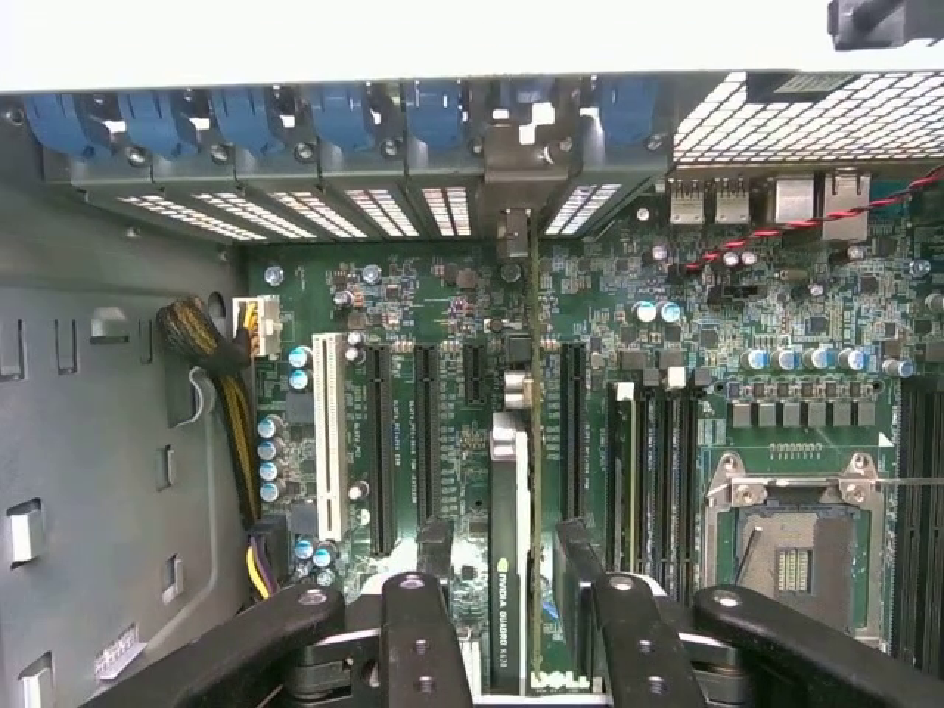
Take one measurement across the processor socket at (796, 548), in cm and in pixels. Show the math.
Physical size ~ 7.8 cm
Edges: (702, 547), (882, 549)
Size in pixels = sqrt((882 - 702)**2 + (549 - 547)**2) = 180 px
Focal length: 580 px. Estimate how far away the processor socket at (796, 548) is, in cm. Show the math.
Depth = focal length * physical size / size in pixels = 580 * 7.8 / 180 = 25.1 cm
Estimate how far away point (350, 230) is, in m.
0.22
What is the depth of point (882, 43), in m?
0.09
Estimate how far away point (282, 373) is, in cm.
24.9
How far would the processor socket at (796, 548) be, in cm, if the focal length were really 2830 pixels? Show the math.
Depth = focal length * physical size / size in pixels = 2830 * 7.8 / 180 = 122.6 cm
